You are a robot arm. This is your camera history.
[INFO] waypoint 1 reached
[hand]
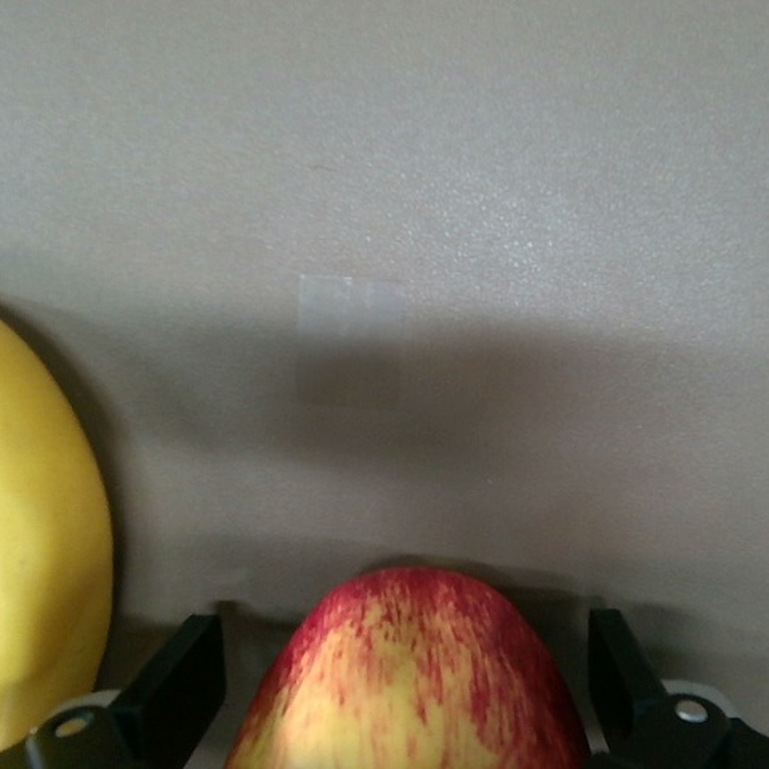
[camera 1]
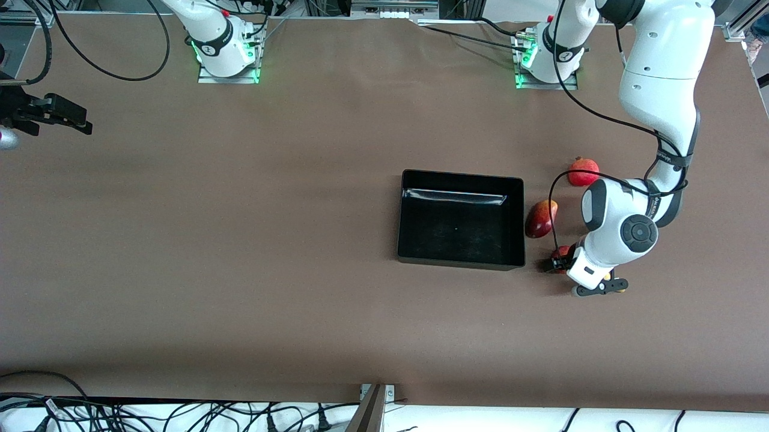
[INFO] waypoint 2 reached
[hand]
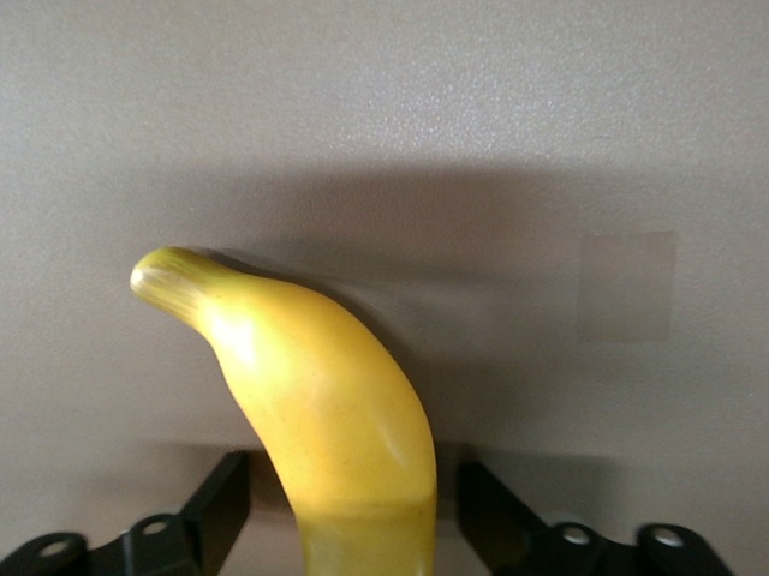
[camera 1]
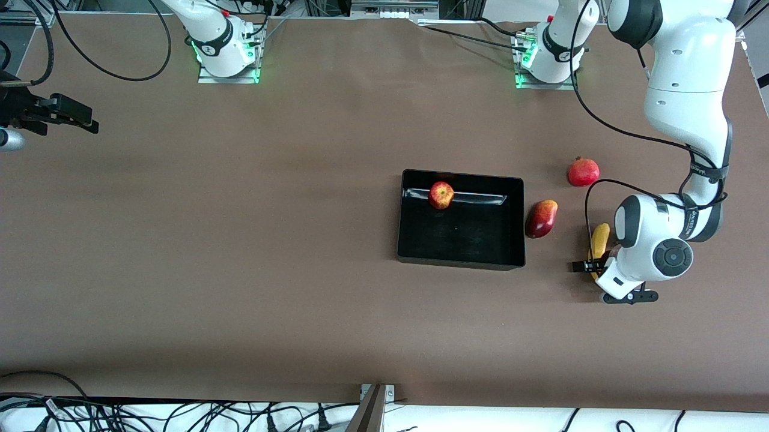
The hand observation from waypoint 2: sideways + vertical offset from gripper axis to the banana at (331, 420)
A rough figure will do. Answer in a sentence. Getting the TCP in line with the banana at (331, 420) takes 2 mm left and 39 mm up.
